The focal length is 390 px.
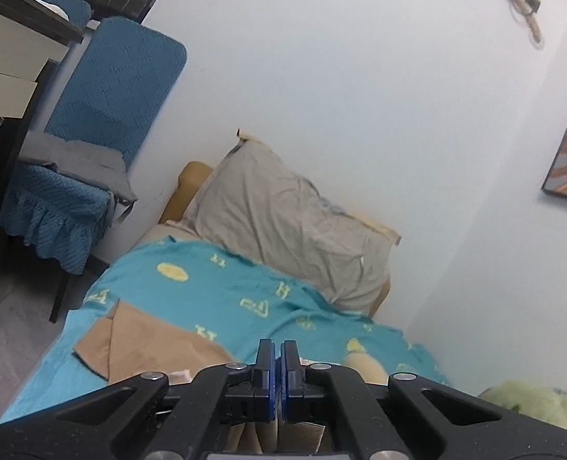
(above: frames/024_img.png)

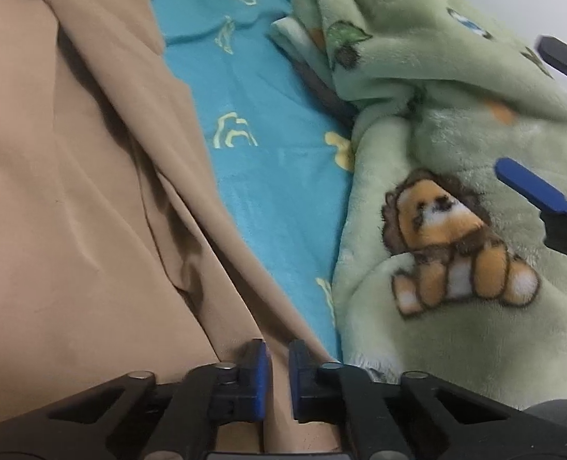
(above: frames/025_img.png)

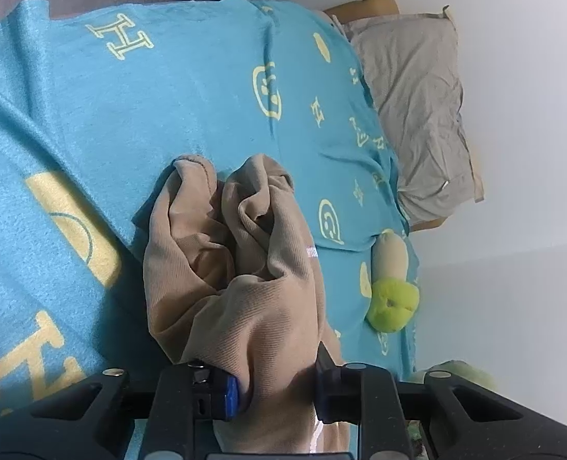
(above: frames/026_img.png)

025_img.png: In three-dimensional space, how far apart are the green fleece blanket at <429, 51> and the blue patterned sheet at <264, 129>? 18.9 centimeters
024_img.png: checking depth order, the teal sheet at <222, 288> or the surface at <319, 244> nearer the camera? the teal sheet at <222, 288>
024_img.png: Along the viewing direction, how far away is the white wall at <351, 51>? 127.0 centimeters
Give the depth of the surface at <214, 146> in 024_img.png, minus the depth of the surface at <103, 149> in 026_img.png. 109.1 centimeters
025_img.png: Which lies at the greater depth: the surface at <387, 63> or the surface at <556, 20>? the surface at <556, 20>
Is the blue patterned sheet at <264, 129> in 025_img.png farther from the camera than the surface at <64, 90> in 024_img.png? nope
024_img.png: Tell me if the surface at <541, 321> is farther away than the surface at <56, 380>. yep
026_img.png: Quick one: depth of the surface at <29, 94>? 14.5 centimeters
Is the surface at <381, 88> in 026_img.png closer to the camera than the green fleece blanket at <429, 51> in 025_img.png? nope
